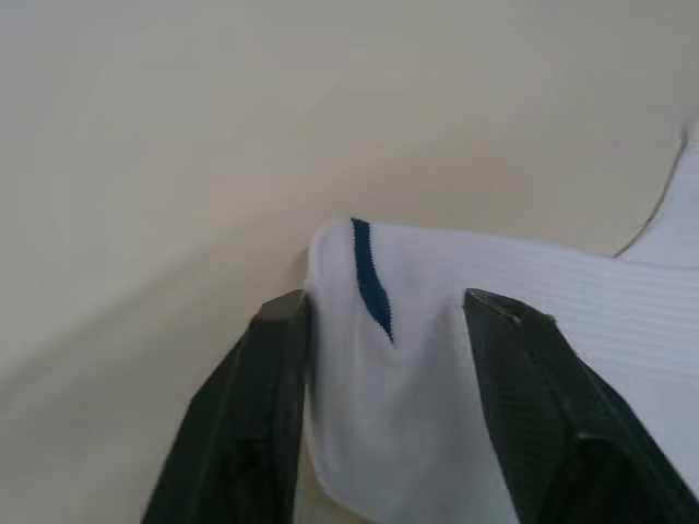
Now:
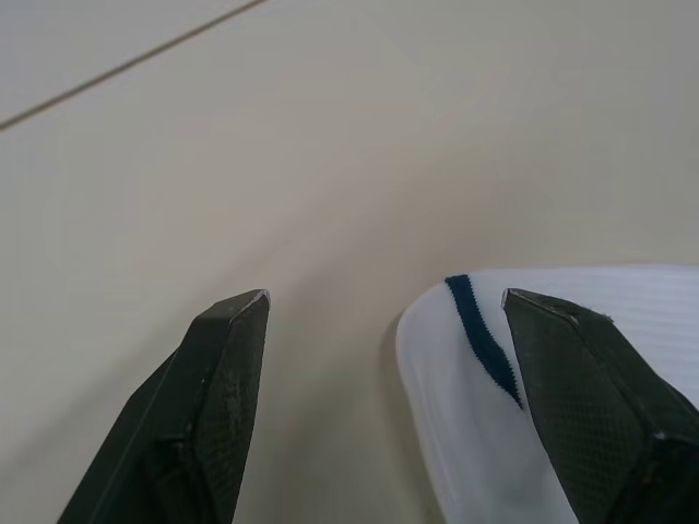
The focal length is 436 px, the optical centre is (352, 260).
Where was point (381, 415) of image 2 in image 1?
hidden
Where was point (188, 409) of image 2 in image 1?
on the gripper
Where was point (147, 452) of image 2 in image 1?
on the gripper
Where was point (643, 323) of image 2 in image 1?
hidden
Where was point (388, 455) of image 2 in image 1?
hidden
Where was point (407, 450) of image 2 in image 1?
hidden
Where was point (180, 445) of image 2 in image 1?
on the gripper
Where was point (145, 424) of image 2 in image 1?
on the gripper
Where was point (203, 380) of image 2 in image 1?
on the gripper
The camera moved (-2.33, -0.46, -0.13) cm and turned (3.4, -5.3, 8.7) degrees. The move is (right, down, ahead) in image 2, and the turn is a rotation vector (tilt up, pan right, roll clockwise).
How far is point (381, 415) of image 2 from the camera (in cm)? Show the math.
In image 1: hidden, so can't triangulate
Depth by eye ≈ 11.1 cm
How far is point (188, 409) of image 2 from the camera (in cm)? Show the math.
In image 1: it moves with the camera, so can't triangulate
Depth by eye ≈ 5.8 cm
